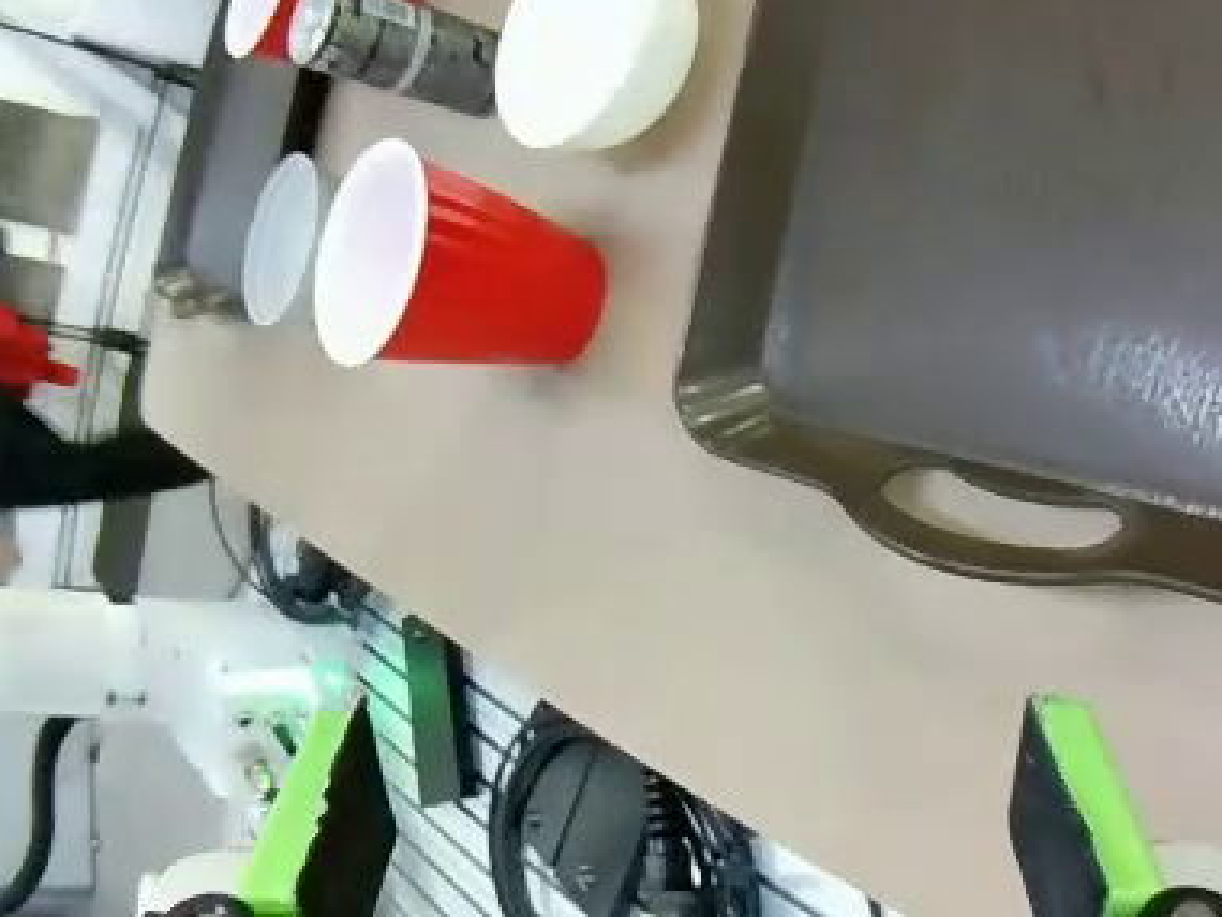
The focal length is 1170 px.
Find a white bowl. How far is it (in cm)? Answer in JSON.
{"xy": [606, 20], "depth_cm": 49.8}
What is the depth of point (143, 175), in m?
3.59
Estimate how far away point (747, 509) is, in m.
0.45
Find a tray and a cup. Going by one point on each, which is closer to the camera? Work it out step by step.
Tray: at (1111, 207), depth ≈ 34.3 cm
Cup: at (432, 265), depth ≈ 46.3 cm
Compare the depths: 34.3 < 46.3
Closer to the camera: tray
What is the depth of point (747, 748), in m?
0.43
